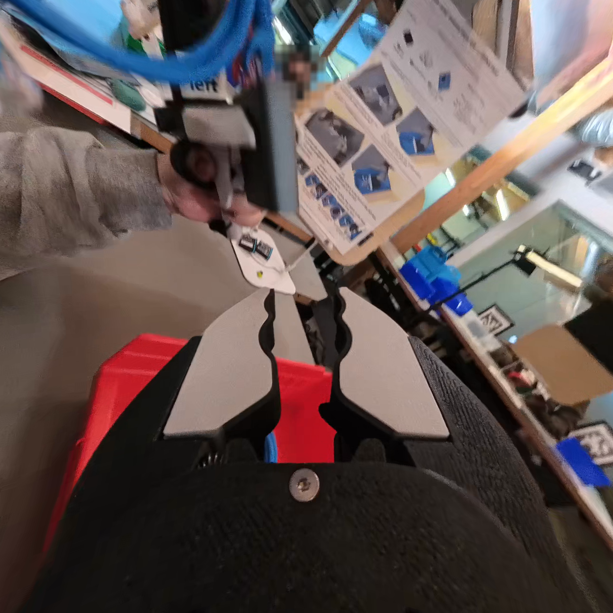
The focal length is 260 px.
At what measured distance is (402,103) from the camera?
526mm

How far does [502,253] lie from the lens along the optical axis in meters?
3.419

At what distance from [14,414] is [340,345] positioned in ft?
0.938

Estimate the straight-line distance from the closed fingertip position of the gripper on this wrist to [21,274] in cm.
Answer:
32.8

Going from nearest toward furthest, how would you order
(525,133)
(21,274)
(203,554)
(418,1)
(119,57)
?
(203,554), (119,57), (21,274), (418,1), (525,133)

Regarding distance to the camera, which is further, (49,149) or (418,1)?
(418,1)

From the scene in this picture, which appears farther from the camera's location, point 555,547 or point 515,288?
point 515,288

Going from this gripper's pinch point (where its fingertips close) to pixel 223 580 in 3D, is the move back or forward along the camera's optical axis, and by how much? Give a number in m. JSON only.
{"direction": "back", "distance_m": 0.106}

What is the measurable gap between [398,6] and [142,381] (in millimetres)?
6797

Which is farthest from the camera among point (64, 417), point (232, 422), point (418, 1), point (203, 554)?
point (418, 1)

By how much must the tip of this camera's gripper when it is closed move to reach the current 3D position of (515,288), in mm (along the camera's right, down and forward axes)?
(2650, -220, 3111)

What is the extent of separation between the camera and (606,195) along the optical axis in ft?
9.190

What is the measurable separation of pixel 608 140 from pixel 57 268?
3761mm

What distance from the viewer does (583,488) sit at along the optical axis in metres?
1.192

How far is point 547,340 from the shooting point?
1.243m

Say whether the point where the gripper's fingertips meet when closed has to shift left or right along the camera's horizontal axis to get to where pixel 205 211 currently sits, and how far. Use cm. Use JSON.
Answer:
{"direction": "left", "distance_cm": 9.5}

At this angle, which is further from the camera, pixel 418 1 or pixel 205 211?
pixel 418 1

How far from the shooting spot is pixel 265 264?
0.636m

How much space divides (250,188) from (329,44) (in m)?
6.713

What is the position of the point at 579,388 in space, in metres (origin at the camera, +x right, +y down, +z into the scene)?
(1.212, 0.362, 1.141)

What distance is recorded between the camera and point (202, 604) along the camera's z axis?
3.7 cm

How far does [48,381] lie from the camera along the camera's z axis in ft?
0.782

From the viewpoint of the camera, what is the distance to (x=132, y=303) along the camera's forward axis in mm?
341

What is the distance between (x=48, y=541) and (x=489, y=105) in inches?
31.48

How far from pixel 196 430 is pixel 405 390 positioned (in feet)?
0.186

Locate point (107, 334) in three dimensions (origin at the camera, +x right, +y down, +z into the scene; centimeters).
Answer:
(-23.0, 3.2, 29.8)

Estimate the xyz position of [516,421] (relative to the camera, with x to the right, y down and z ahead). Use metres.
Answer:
(1.085, 0.598, 1.332)
